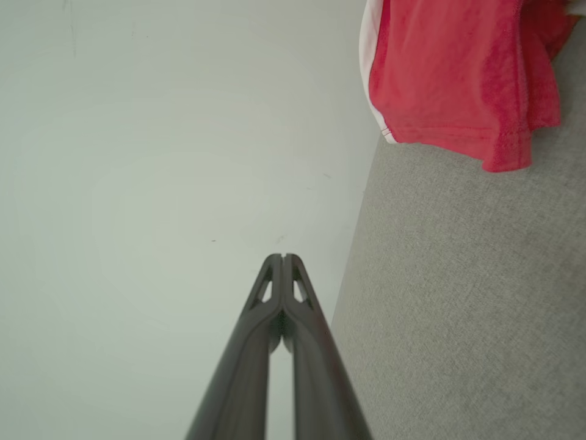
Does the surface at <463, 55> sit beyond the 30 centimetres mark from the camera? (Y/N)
N.
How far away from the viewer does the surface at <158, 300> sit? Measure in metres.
About 0.63 metres.
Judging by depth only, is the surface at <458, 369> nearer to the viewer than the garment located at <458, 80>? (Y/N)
N.
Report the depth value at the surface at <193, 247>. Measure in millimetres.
About 590 millimetres.
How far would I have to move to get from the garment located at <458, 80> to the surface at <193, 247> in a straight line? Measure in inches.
About 21 inches.
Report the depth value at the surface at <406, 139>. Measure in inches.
About 9 inches.
